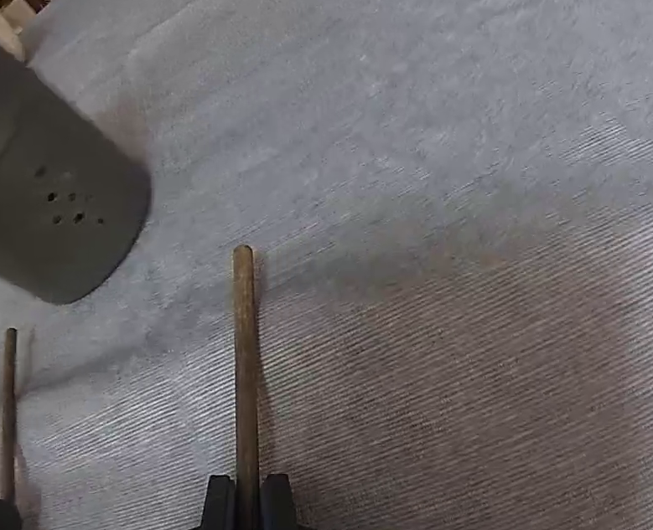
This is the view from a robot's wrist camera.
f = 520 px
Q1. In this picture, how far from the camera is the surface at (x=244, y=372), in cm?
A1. 13.8 cm

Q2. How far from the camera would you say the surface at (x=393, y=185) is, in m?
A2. 0.154 m

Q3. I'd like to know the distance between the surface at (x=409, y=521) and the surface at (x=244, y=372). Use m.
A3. 0.061 m

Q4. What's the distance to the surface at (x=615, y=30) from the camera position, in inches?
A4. 6.0 in

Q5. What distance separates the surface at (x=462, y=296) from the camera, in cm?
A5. 12.7 cm

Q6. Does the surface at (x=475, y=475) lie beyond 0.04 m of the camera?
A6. yep

